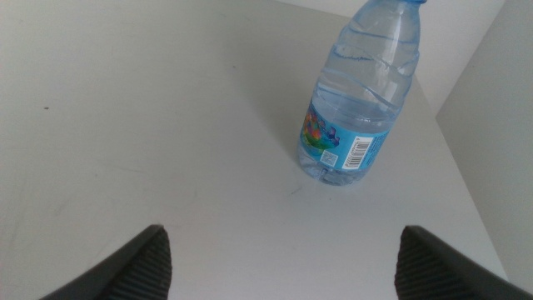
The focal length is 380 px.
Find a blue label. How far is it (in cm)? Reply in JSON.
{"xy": [343, 148], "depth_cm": 27.4}
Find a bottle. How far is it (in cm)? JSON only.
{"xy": [363, 82], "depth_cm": 25.2}
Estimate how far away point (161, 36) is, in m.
0.43
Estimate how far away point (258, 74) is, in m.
0.41
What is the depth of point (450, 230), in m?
0.30
